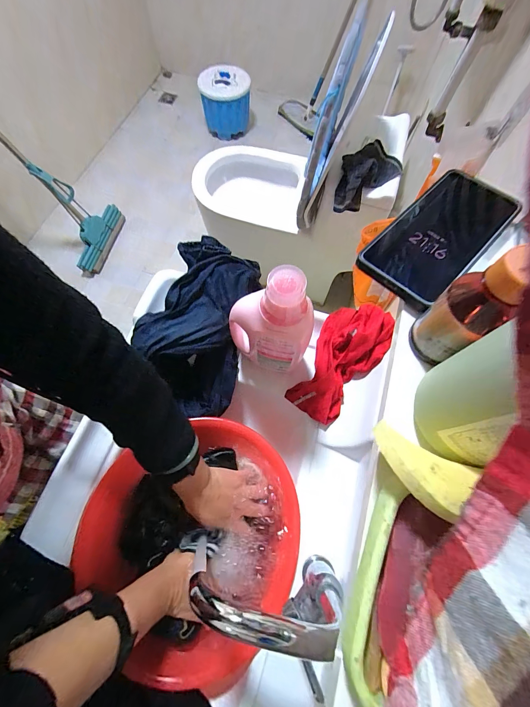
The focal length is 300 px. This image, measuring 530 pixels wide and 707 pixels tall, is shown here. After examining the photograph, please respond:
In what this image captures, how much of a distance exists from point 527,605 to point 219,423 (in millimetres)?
473

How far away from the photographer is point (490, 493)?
103 millimetres

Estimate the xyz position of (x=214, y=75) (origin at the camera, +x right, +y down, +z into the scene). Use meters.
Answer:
(-0.243, -1.347, 1.470)

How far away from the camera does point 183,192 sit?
1587 millimetres

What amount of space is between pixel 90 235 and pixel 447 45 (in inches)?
71.51

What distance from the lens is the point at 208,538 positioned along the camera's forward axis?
1.574 feet

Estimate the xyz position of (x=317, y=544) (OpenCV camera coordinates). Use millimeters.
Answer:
(82, 300, 477)

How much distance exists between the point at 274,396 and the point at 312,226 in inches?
27.34

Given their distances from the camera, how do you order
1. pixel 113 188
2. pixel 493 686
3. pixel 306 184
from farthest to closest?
pixel 113 188
pixel 306 184
pixel 493 686

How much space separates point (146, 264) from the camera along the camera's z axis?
4.680 ft

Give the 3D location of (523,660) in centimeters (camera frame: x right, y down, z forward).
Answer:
(6.7, 7.9, 7.8)

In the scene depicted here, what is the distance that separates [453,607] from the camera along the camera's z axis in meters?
0.097

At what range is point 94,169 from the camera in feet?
5.745

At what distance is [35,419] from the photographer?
525mm

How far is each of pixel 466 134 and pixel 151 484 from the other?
29.64 inches

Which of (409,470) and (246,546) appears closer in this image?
(409,470)

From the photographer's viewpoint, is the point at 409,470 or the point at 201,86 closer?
the point at 409,470

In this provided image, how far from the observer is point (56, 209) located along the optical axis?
4.035ft

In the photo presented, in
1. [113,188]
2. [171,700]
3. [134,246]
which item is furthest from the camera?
[113,188]

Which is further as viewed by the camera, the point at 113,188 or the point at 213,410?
the point at 113,188

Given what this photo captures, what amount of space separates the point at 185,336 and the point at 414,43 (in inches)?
74.90

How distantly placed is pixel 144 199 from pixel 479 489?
6.526 ft

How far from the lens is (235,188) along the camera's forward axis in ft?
4.334
